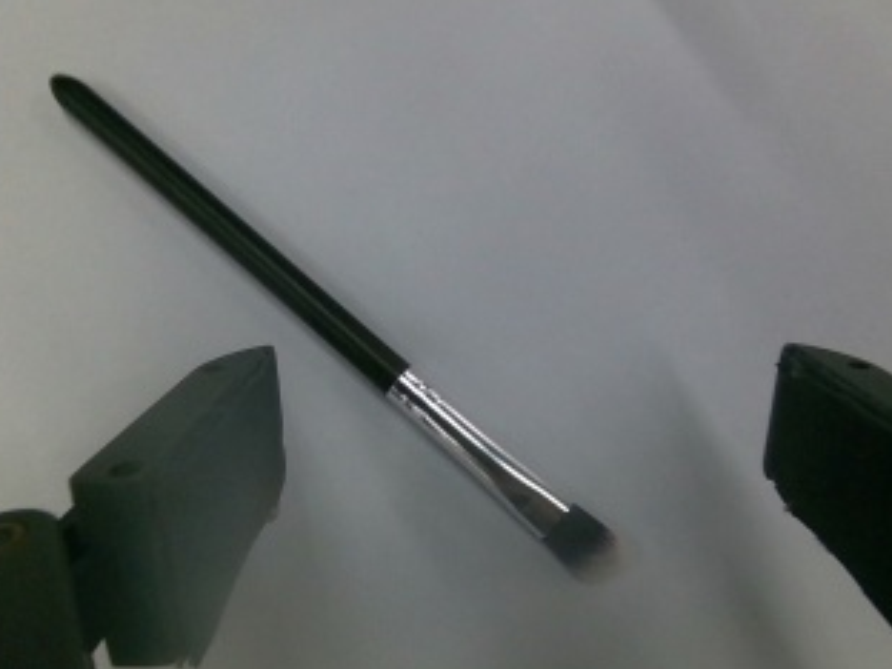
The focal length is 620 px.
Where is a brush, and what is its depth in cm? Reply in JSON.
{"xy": [295, 298], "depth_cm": 12.4}
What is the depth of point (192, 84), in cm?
13.9
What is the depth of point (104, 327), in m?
0.128
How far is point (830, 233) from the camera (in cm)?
13.2
